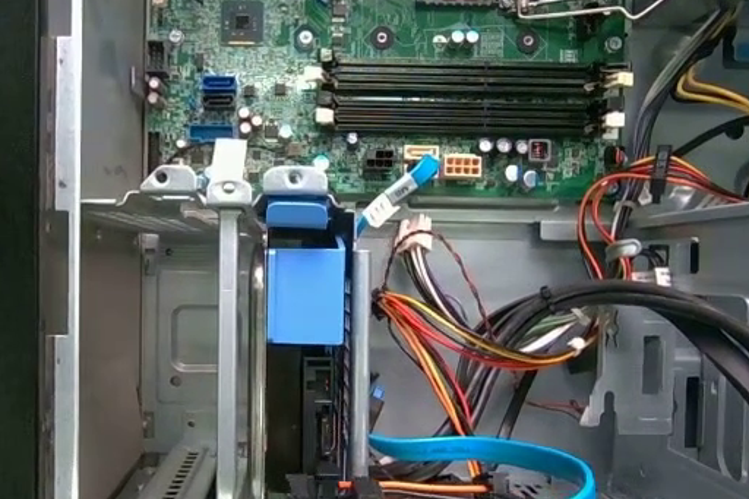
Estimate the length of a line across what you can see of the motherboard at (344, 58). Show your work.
True size ≈ 24.2 cm
Edges: (147, 57), (622, 60)
Size in the image = √((622 - 147)² + (60 - 57)²) = 475 px
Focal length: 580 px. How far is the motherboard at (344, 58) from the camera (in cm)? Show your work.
Depth = focal length · true size / size in the image = 580 · 24.2 / 475 = 29.5 cm
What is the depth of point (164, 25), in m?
0.295
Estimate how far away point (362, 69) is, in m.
0.290
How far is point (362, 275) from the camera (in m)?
0.166
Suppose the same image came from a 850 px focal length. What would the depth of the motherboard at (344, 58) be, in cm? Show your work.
Depth = focal length · true size / size in the image = 850 · 24.2 / 475 = 43.3 cm
